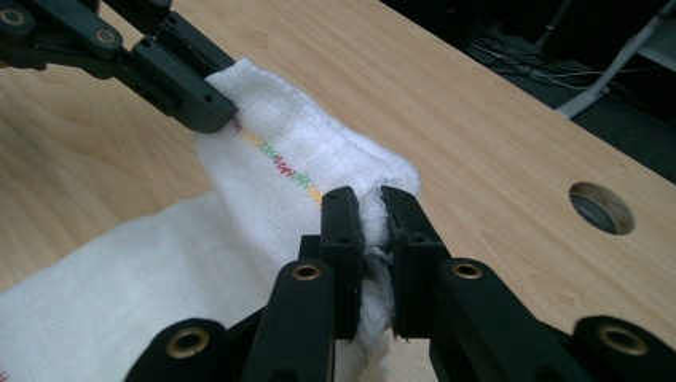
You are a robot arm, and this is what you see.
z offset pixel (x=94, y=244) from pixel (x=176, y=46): 5.0 cm
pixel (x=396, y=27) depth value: 39.0 cm
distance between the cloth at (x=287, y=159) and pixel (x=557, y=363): 9.5 cm
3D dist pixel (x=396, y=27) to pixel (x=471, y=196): 23.6 cm
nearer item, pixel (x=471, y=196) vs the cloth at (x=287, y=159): the cloth at (x=287, y=159)
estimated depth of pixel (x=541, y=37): 188.1 cm
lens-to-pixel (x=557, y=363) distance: 4.6 cm
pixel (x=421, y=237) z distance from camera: 7.8 cm
